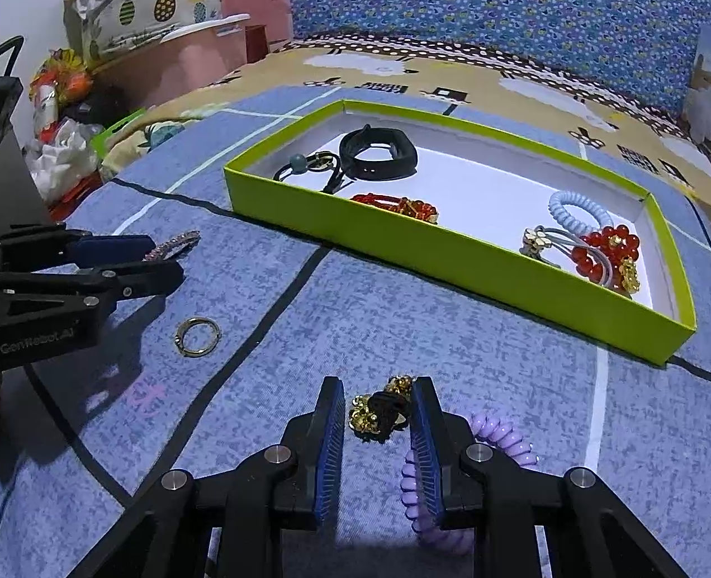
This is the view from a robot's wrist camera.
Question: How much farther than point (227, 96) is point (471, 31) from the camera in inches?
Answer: 14.6

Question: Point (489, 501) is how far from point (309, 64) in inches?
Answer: 40.1

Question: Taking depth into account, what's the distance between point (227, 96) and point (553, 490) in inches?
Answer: 30.6

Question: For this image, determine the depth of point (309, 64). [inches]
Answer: 31.8

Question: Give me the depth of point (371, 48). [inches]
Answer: 37.7

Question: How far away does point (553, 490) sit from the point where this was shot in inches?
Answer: 2.4

